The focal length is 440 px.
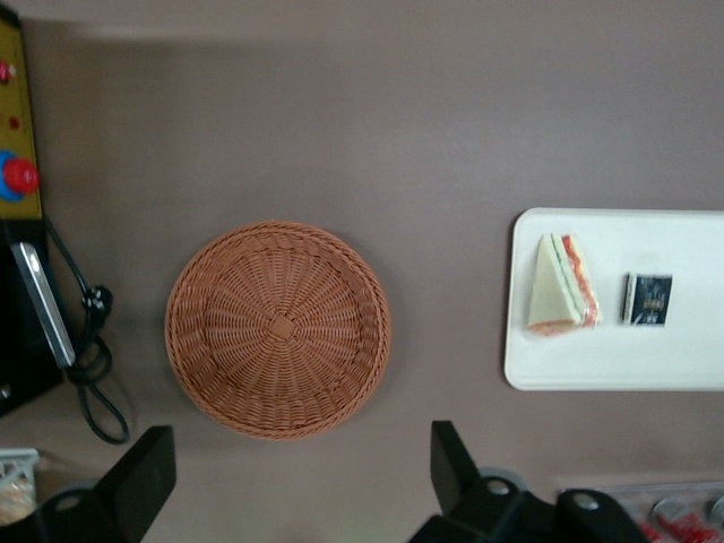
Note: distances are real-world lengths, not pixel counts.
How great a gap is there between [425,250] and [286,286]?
20.1 centimetres

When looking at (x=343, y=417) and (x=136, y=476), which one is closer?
(x=136, y=476)

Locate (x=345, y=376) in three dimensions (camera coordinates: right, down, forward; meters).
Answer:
(-0.027, 0.139, 0.616)

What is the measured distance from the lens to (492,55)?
1.936 ft

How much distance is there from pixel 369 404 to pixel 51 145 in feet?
1.840

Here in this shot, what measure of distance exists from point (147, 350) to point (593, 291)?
0.651m

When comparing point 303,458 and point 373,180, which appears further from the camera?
point 303,458

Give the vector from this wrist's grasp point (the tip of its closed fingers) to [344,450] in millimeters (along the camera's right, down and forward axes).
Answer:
(-19, 208, 494)

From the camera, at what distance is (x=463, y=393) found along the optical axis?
2.150ft

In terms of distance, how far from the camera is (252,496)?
66.1cm

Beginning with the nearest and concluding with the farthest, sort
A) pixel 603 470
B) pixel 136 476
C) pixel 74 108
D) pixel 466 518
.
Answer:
pixel 466 518
pixel 136 476
pixel 74 108
pixel 603 470

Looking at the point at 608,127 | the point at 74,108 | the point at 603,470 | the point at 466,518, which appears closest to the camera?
the point at 466,518

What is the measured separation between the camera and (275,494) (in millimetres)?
663

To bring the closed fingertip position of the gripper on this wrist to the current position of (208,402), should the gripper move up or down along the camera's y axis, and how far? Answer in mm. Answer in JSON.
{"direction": "down", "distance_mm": 115}

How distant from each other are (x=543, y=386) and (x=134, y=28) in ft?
2.470

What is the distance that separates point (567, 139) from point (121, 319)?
0.674 m

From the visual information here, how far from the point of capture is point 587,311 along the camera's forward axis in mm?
574

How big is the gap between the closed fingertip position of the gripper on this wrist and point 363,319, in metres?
0.444

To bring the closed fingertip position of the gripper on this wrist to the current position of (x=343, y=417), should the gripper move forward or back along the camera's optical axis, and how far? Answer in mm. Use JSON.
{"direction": "forward", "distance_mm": 433}

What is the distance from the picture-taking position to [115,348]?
0.618m

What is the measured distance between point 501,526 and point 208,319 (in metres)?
0.569

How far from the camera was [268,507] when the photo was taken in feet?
2.180

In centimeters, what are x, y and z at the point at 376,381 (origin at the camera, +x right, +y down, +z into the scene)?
(1.5, 14.0, 58.7)

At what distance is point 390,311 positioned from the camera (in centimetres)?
63.2

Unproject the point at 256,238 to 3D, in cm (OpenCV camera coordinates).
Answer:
(-14.0, -5.1, 56.4)

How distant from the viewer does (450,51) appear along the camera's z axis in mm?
587

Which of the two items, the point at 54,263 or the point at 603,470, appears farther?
the point at 603,470
